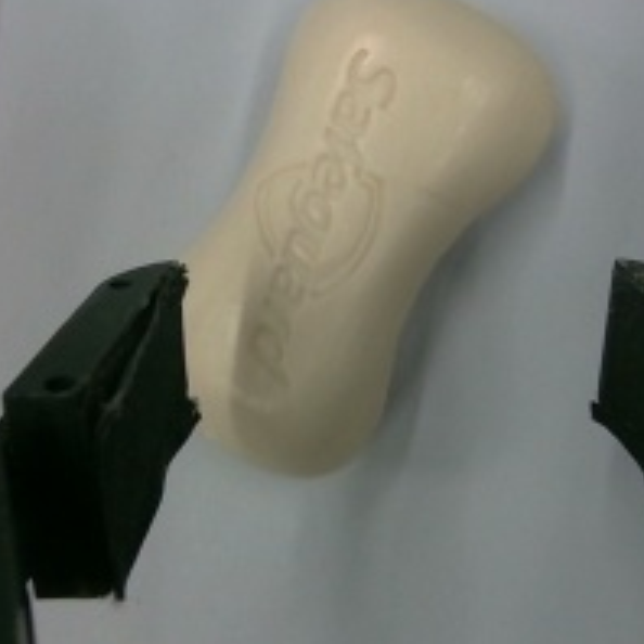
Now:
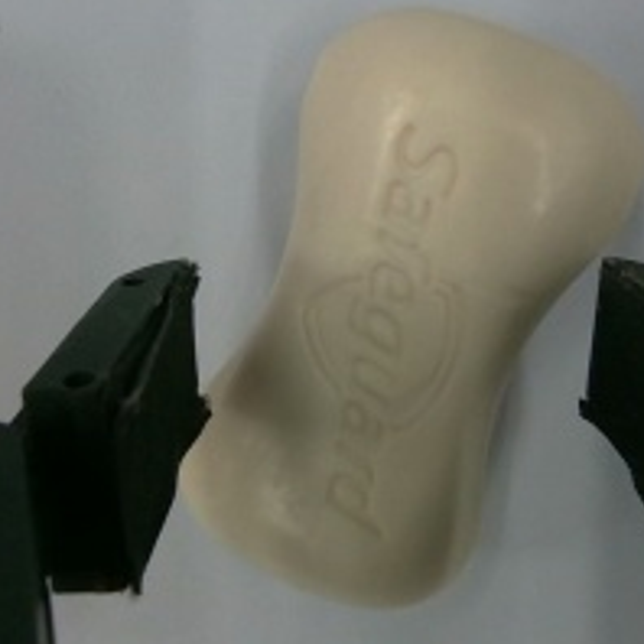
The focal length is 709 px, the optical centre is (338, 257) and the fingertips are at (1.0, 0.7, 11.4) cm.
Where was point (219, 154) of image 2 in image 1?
[221, 82]
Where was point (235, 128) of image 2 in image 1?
[237, 64]
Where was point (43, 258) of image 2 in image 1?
[62, 153]
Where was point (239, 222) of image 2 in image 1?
[227, 136]
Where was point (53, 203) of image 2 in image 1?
[80, 108]
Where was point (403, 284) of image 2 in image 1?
[338, 174]
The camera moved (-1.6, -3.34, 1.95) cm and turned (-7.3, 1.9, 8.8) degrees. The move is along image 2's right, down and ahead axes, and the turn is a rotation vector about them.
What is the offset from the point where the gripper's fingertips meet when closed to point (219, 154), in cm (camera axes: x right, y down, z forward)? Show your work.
Match in image 1: (221, 82)
Lens distortion: small
With the camera's turn undone = (221, 82) rotated by (7.3, -1.9, -8.8) degrees = (158, 4)
Parallax in y = 4 - 154 = -150 px
Pixels from centre = 4 - 257 = -253 px
Depth = (focal length × move down - pixels from centre × move ahead) / parallax = (709 × (-3.34) - (-253) × 1.95) / (-150) = (-2368.06 - (-493.35)) / (-150) = -1874.71 / (-150) = 12.5 cm
Right of the camera = (x - centre x) × depth / focal length = (219 - 338) × 12.5 / 709 = -2.1 cm
Down from the camera = (y - centre y) × depth / focal length = (154 - 257) × 12.5 / 709 = -1.8 cm
From the fingertips = (right, down, depth) - fingertips = (-2.1, -1.8, 12.5) - (1.0, 0.7, 11.4) = (-3.1, -2.5, 1.1) cm
Between the fingers? no
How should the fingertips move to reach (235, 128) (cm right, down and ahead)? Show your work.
Match in image 1: (237, 64)
Lens distortion: small
With the camera's turn undone = (237, 64) rotated by (7.3, -1.9, -8.8) degrees = (171, -17)
Parallax in y = -17 - 128 = -145 px
Pixels from centre = -17 - 257 = -274 px
Depth = (focal length × move down - pixels from centre × move ahead) / parallax = (709 × (-3.34) - (-274) × 1.95) / (-145) = (-2368.06 - (-534.3)) / (-145) = -1833.76 / (-145) = 12.6 cm
Right of the camera = (x - centre x) × depth / focal length = (235 - 338) × 12.6 / 709 = -1.8 cm
Down from the camera = (y - centre y) × depth / focal length = (128 - 257) × 12.6 / 709 = -2.3 cm
From the fingertips = (right, down, depth) - fingertips = (-1.8, -2.3, 12.6) - (1.0, 0.7, 11.4) = (-2.8, -3.0, 1.2) cm
Between the fingers? no
